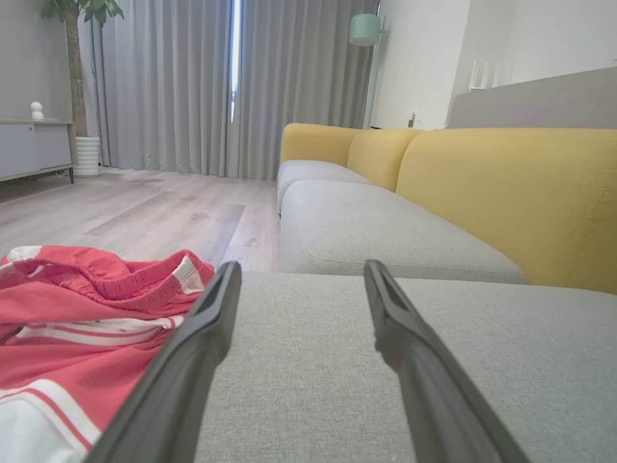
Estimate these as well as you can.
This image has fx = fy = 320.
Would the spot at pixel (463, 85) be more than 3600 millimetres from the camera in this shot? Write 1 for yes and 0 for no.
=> 0
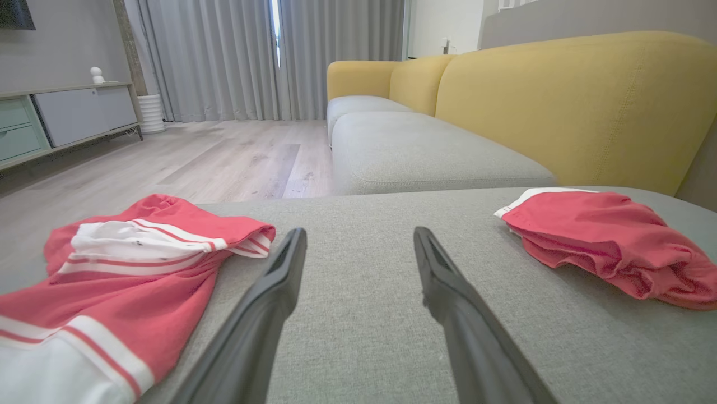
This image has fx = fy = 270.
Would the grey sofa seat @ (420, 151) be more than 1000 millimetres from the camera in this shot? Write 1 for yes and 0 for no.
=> 0
